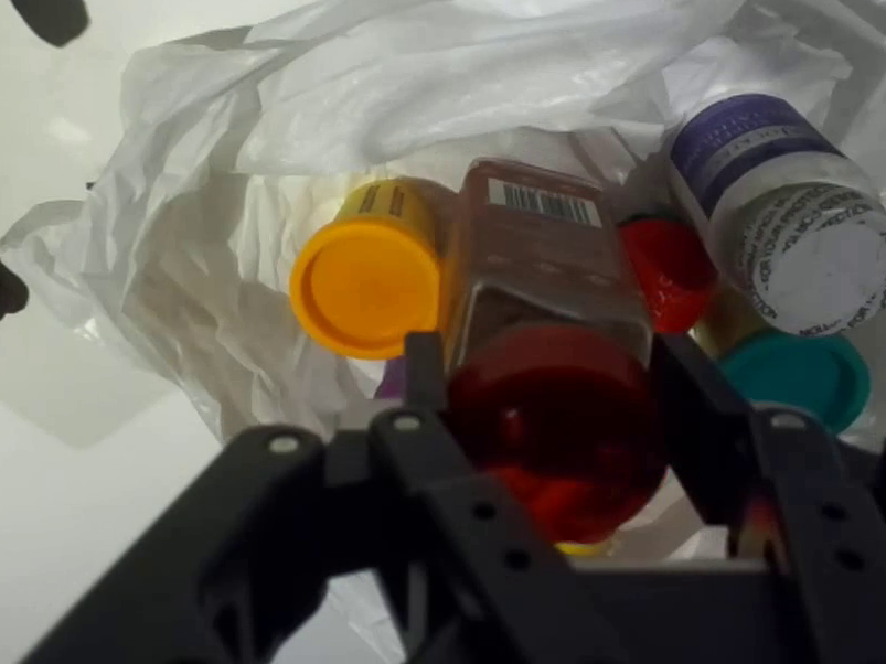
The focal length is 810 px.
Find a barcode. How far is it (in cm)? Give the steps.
Position in the image: (554, 204)
Edges: (490, 191), (598, 214)
Size in pixels = √((598 − 490)² + (214 − 191)²) = 110 px
Physical size ≈ 2.9 cm
Distance = focal length × physical size ÷ size in pixels = 810 × 2.9 ÷ 110 = 21.4 cm
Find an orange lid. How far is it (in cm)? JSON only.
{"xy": [367, 263], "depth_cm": 26.1}
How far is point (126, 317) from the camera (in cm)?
25.9
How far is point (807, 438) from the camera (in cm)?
12.1
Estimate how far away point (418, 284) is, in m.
0.26
